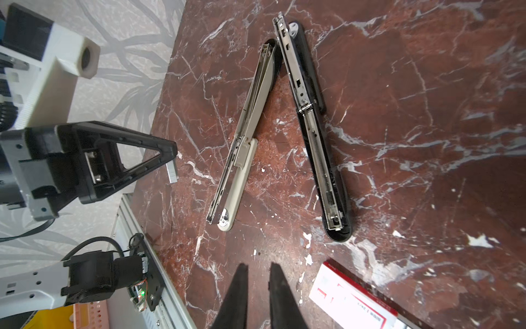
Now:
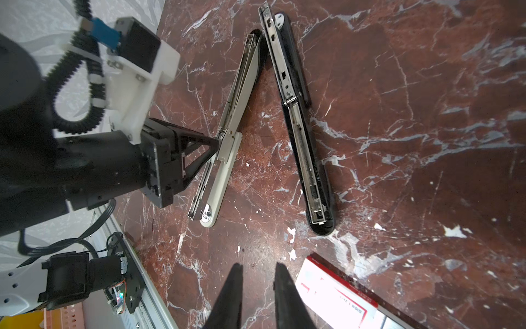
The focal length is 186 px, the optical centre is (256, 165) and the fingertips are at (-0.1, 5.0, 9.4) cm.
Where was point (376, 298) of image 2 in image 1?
[395, 307]
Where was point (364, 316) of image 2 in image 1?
[383, 324]
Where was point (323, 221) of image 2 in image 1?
[339, 227]
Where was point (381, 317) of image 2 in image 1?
[401, 326]
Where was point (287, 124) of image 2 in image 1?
[302, 131]
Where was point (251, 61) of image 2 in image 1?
[266, 70]
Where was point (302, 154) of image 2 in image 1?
[317, 160]
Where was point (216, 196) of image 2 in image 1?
[233, 200]
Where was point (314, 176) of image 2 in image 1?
[330, 182]
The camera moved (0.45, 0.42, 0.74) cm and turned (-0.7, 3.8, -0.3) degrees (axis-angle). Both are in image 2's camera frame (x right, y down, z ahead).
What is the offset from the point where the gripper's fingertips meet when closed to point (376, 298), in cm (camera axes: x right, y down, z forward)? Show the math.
Match in image 1: (395, 307)
Lens distortion: small
With the camera's turn undone = (395, 307) rotated by (0.7, -3.8, 0.3) degrees = (375, 298)
Parallax in x = 375 - 376 = -1 px, too small to triangulate
Estimated depth ≈ 16.7 cm
Right of the camera ≈ 10.8 cm
Down from the camera ≈ 11.2 cm
Offset = (right, down, depth) - fingertips = (10.8, 11.2, 16.7) - (-0.1, 5.0, 9.4) = (10.9, 6.2, 7.3) cm
Would the fingertips close on that exact spot? no
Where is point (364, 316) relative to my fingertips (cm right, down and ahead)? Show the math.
Match in image 1: (383, 324)
Lens distortion: small
With the camera's turn undone = (383, 324) rotated by (0.7, -3.8, 0.3) degrees = (364, 314)
Parallax in y = 314 - 316 = -2 px, too small to triangulate
Estimated depth ≈ 16.2 cm
Right of the camera ≈ 9.5 cm
Down from the camera ≈ 12.4 cm
Offset = (right, down, depth) - fingertips = (9.5, 12.4, 16.2) - (-0.1, 5.0, 9.4) = (9.6, 7.4, 6.8) cm
Would the fingertips close on that exact spot? no
